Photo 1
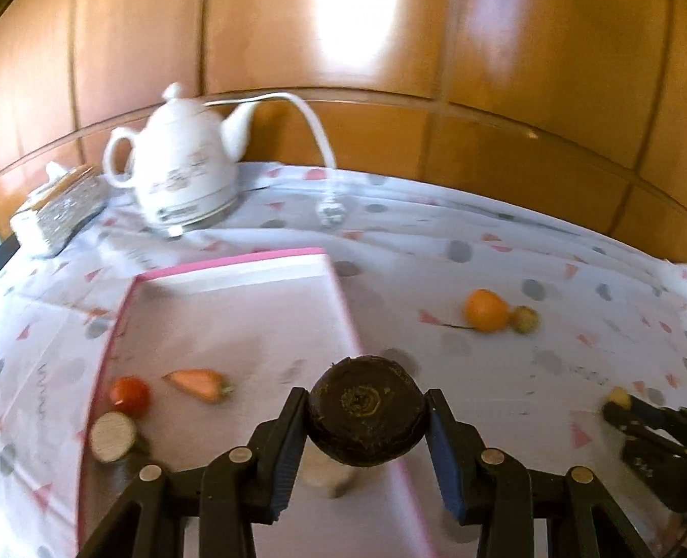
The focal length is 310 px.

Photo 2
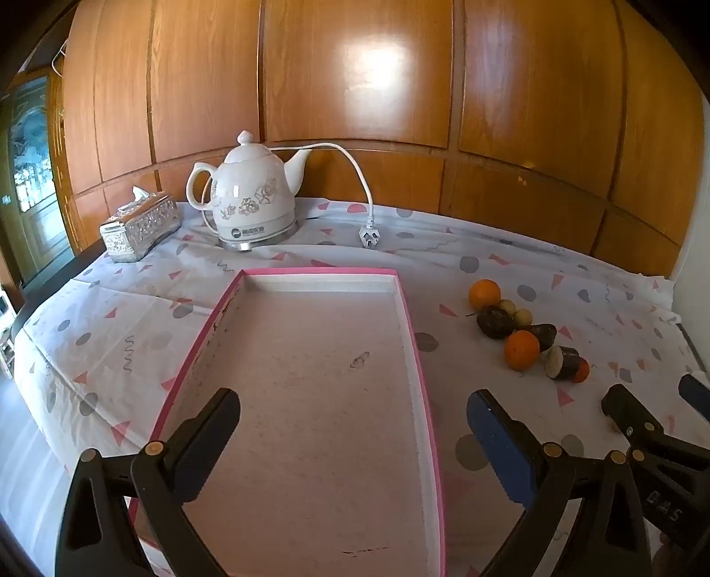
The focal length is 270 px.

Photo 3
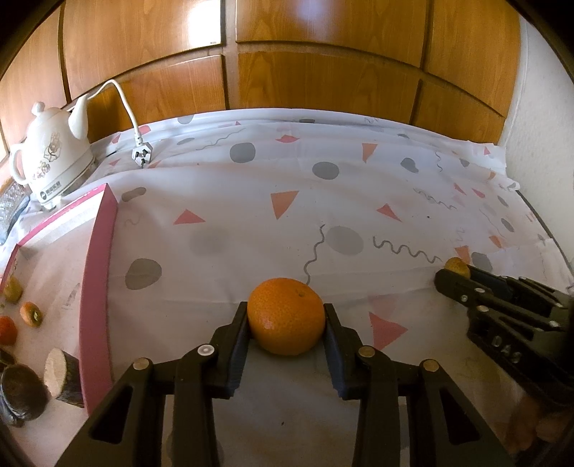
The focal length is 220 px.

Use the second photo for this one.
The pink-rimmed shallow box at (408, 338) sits 0.230 meters from the camera.
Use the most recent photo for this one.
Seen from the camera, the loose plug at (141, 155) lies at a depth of 0.247 meters.
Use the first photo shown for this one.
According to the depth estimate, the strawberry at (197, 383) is 0.176 meters from the camera.
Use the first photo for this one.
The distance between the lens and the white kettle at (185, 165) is 0.319 meters.
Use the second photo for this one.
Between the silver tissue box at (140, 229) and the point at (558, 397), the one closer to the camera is the point at (558, 397).
